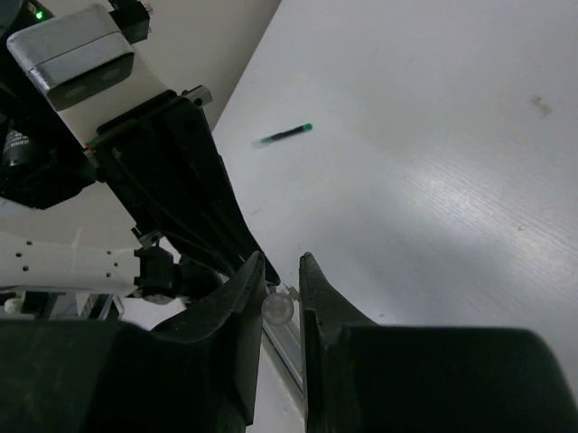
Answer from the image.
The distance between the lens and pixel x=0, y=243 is 16.9 inches.
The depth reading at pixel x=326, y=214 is 19.9 inches.
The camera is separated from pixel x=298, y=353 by 19.3 inches.
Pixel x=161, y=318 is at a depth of 29.6 inches.
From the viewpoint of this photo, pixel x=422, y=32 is 17.9 inches away.
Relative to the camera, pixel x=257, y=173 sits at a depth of 25.0 inches.
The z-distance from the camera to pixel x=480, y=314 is 13.5 inches.
